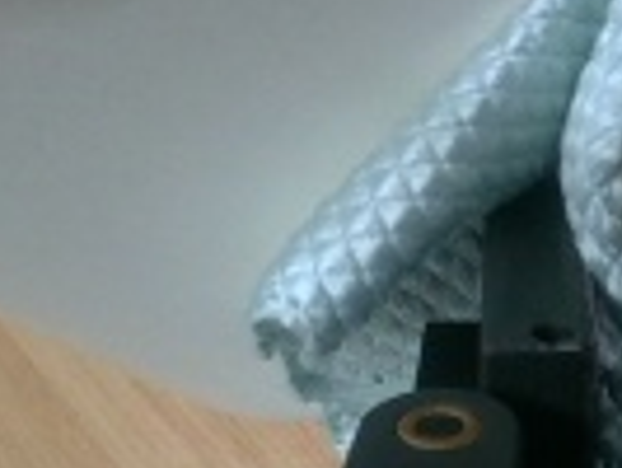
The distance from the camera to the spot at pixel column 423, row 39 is 0.091 m.
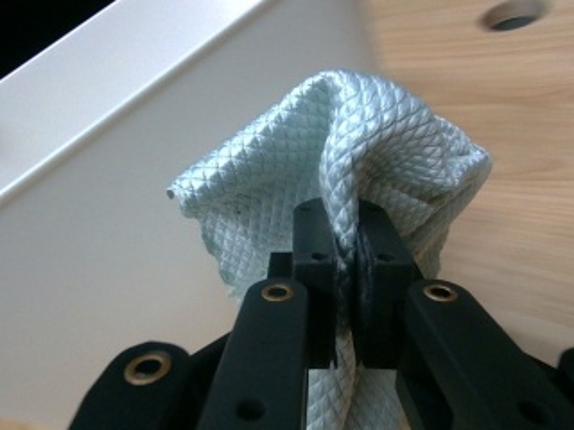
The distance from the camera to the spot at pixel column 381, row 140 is 0.087 m.
